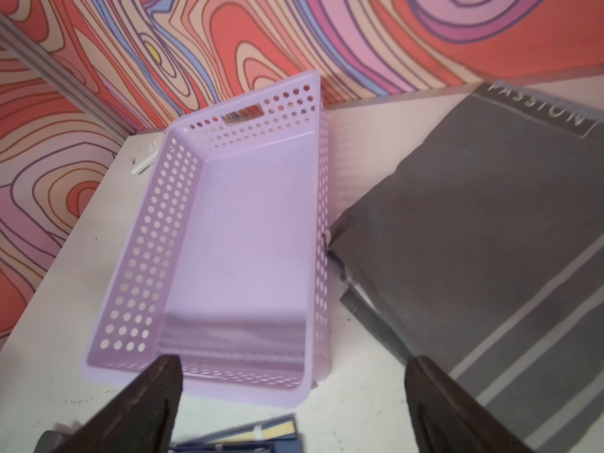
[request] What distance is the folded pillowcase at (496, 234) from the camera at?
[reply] 0.232 meters
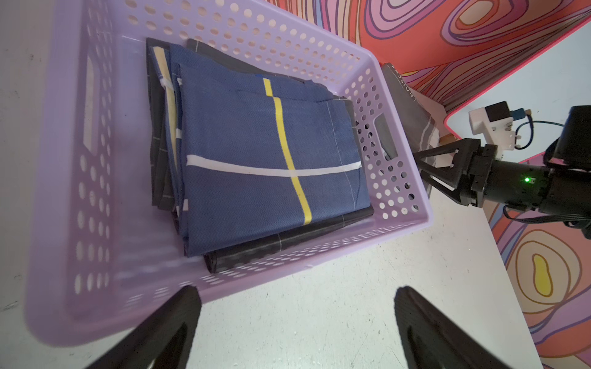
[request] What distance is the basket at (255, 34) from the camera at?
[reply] 0.246 meters
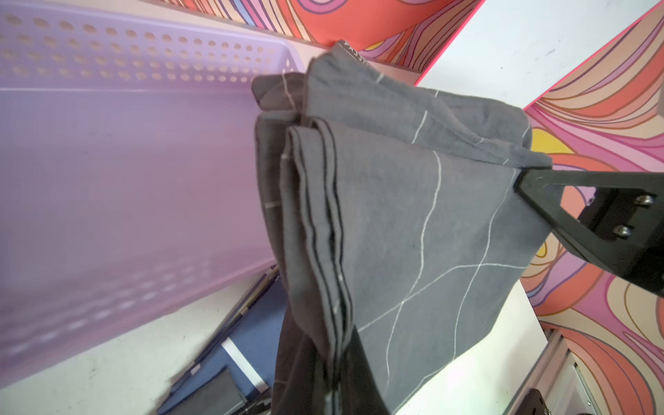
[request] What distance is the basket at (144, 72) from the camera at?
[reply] 0.260 meters
